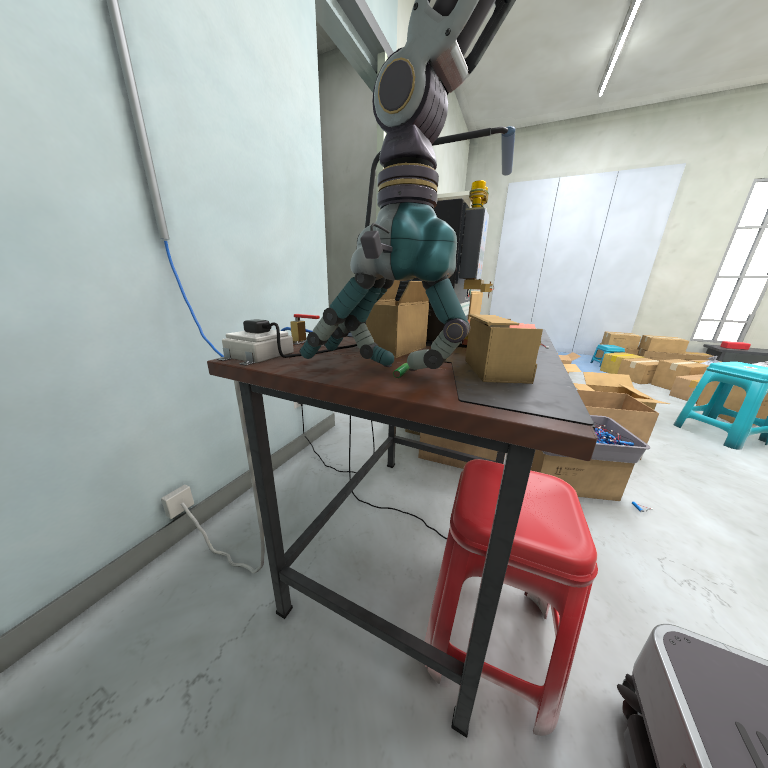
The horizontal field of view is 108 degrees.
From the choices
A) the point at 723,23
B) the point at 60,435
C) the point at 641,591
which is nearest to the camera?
the point at 60,435

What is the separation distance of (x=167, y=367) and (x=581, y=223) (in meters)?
4.629

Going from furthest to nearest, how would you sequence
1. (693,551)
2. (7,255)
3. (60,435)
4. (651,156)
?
(651,156) > (693,551) > (60,435) > (7,255)

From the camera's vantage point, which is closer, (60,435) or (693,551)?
(60,435)

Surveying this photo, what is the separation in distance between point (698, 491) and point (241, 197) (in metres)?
2.352

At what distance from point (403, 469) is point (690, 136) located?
185.77 inches

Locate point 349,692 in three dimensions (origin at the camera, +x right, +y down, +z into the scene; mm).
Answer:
(-80, 715, 643)

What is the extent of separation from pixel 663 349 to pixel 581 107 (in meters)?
2.884

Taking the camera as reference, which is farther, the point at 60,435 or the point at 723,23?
the point at 723,23

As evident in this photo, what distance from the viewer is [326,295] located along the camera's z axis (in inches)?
61.02

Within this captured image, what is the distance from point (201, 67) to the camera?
83.6 centimetres

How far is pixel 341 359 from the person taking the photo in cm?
55.8

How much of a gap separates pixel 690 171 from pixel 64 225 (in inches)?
203.30

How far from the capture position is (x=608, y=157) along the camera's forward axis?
3.293 meters

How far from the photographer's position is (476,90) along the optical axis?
2.889 meters

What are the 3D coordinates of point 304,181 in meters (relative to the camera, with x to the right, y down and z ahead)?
(-0.364, -0.927, 1.271)

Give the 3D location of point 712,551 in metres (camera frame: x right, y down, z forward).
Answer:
(1.197, 0.611, 1.012)

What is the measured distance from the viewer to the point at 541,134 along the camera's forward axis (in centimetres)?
348.1

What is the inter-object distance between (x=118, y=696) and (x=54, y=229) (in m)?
1.068

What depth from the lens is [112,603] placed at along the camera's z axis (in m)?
0.808

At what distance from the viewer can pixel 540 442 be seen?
310 millimetres

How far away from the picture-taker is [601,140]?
327.5cm
